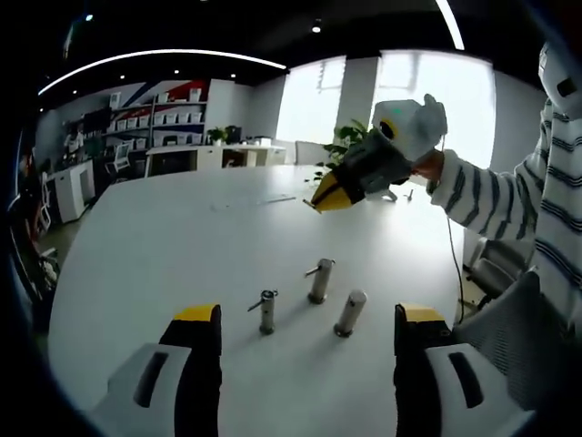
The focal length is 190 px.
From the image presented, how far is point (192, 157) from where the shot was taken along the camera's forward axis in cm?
245.5

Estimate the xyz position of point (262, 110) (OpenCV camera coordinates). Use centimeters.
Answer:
(-110.7, -292.7, 433.7)

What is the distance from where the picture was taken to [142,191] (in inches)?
21.26

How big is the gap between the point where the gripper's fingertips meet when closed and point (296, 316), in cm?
13.1

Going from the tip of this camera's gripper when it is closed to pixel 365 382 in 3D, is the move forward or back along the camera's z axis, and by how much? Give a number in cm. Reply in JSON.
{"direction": "forward", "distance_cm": 3.1}

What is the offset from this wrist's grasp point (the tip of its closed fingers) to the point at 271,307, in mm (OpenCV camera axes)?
(-37, 27, 66)

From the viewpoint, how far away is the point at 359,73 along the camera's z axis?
224.3 cm

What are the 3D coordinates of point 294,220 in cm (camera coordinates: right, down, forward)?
(-2.7, -0.6, 49.6)

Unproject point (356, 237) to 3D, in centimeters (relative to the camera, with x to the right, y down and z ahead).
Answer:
(12.5, 3.4, 46.1)

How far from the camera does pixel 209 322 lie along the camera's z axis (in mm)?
82

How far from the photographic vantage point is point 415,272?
0.35m

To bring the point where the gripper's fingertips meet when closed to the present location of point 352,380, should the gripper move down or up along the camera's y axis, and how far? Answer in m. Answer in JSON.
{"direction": "down", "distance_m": 0.109}

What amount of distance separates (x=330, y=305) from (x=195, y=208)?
435 mm

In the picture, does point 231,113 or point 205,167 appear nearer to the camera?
point 205,167

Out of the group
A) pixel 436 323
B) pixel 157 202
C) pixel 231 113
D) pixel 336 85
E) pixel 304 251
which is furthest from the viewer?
pixel 231 113

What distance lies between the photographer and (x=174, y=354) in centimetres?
4.8

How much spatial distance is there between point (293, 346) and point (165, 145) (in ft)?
17.07

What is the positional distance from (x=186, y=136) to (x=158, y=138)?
2.535 ft

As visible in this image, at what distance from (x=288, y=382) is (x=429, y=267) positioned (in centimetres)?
38.5

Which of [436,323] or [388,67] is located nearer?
[436,323]

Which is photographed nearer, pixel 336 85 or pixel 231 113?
pixel 336 85

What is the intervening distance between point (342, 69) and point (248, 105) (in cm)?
319.1

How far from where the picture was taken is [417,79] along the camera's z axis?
1739 millimetres

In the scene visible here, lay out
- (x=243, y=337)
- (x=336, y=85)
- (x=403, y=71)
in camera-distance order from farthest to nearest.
(x=336, y=85) → (x=403, y=71) → (x=243, y=337)

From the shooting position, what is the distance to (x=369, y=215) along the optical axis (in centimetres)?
62.2

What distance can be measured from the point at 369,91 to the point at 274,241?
113.65 inches

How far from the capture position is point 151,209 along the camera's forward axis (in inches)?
16.66
